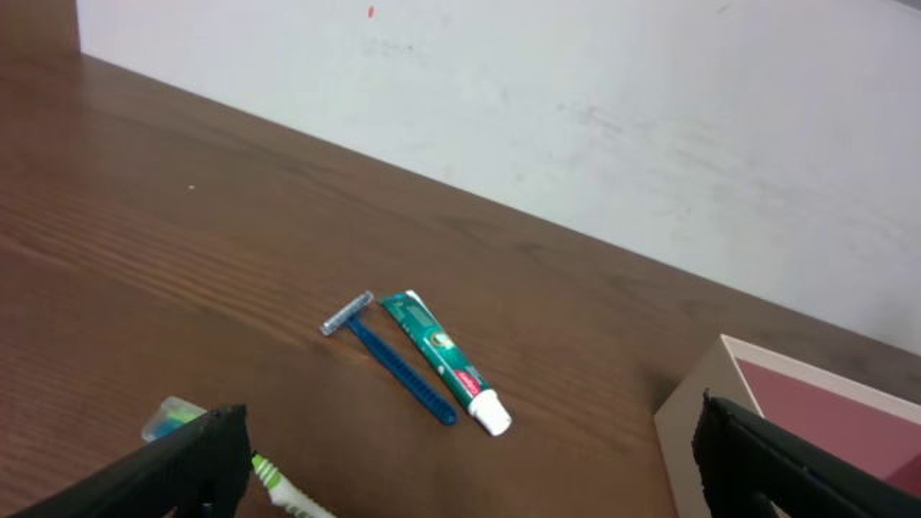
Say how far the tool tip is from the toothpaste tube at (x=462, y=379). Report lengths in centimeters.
22.6
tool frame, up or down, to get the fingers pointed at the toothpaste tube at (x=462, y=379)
down
